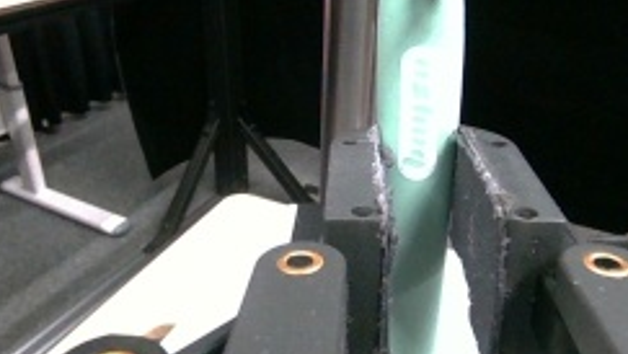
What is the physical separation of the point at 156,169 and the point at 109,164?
546mm

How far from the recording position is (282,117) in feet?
6.570

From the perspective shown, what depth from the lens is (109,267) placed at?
185.7 cm

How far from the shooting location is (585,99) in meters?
1.362

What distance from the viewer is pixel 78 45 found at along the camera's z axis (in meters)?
2.742

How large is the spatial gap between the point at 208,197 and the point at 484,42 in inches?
49.15

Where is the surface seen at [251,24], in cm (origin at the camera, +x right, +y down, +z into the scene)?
(-20.1, -50.6, 186.0)

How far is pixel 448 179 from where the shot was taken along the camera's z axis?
0.096 meters

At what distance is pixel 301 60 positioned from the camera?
184.0 centimetres

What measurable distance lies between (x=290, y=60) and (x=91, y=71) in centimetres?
146.3

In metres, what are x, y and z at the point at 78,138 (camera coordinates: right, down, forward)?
(-1.041, -0.178, 2.610)

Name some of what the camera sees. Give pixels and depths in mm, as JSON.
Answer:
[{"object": "spatula handle", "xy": [417, 169], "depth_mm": 93}]

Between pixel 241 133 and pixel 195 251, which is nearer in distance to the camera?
pixel 195 251

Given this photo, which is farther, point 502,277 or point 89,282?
point 89,282

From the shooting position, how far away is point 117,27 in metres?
1.659

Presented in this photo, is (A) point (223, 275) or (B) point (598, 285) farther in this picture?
(A) point (223, 275)

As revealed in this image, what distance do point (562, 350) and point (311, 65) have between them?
5.940 feet

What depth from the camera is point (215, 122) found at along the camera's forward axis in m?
1.883
